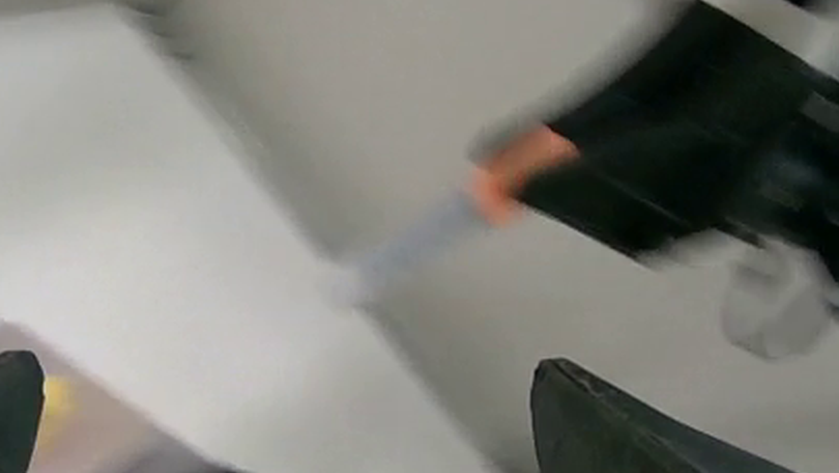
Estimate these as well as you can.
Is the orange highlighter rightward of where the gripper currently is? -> Yes
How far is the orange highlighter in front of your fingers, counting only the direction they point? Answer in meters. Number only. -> 0.150
